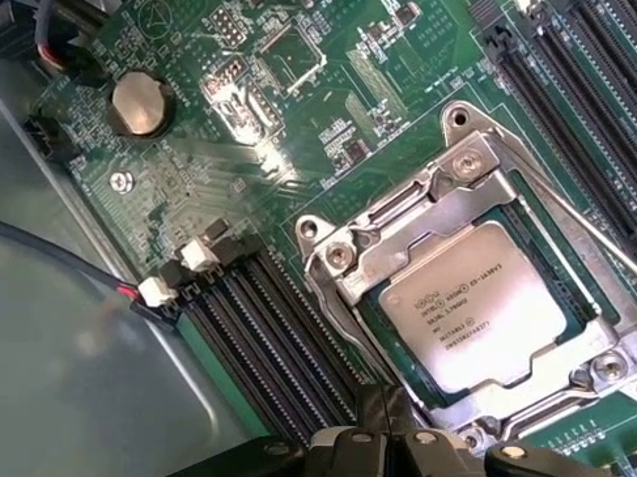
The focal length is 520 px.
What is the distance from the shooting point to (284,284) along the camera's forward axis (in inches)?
6.58

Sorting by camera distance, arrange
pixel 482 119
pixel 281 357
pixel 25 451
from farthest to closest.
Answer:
1. pixel 281 357
2. pixel 482 119
3. pixel 25 451

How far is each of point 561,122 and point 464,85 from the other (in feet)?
0.093

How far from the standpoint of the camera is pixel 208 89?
0.556 ft

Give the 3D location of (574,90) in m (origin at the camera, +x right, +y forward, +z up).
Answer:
(0.069, 0.136, 0.040)

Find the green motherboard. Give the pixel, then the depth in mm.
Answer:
(253, 114), 166 mm

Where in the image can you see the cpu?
[479,305]

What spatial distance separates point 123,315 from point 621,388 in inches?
6.15

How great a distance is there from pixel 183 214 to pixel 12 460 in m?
0.088

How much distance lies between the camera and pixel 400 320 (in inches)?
5.97

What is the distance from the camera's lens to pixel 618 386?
13.8cm

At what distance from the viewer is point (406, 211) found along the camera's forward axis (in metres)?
0.149

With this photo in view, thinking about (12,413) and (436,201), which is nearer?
(12,413)

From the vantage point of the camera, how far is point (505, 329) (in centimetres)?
14.3

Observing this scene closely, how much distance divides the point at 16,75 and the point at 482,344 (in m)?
0.188

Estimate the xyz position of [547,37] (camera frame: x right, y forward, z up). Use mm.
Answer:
(60, 135, 53)

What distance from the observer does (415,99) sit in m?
0.150

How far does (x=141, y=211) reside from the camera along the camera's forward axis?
0.600 ft

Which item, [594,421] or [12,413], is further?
[594,421]
